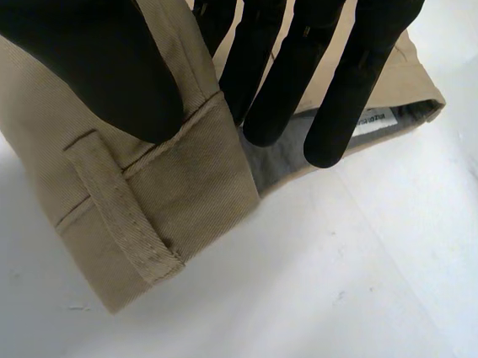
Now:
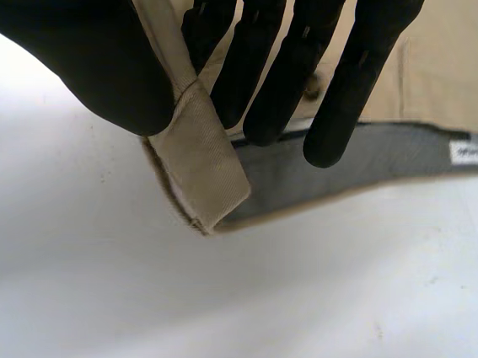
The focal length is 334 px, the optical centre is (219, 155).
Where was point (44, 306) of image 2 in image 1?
out of view
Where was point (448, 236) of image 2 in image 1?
[346, 235]
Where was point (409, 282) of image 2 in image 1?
[320, 307]
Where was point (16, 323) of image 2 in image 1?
out of view
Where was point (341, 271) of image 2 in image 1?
[238, 329]
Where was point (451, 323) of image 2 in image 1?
[374, 335]
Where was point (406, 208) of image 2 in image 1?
[296, 219]
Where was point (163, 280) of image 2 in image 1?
out of view
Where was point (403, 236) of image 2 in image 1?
[300, 254]
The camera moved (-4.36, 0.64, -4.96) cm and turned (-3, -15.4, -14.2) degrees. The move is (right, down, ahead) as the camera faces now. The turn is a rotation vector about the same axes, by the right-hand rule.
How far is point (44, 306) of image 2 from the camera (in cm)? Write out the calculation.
Match in image 1: out of view, so can't triangulate
Depth ≈ 18.2 cm
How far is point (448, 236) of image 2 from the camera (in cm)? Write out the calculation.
Match in image 1: (346, 235)
Lens distortion: small
With the camera's turn undone = (346, 235) rotated by (3, 15.4, 14.2) degrees = (433, 271)
Shift in y = 271 - 236 = 35 px
Pixels from centre = 271 - 155 = 116 px
Depth = (focal length × move down - pixels from centre × move ahead) / shift = (334 × 0.64 - 116 × (-4.96)) / 35 = (213.76 - (-575.36)) / 35 = 789.12 / 35 = 22.5 cm
